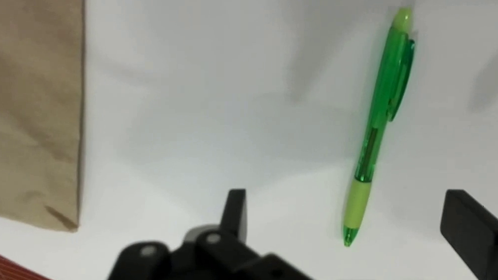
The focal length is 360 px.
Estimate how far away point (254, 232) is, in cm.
25.2
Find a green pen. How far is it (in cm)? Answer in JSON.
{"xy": [381, 102], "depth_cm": 19.6}
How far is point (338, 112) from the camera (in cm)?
20.6
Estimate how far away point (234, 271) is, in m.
0.09
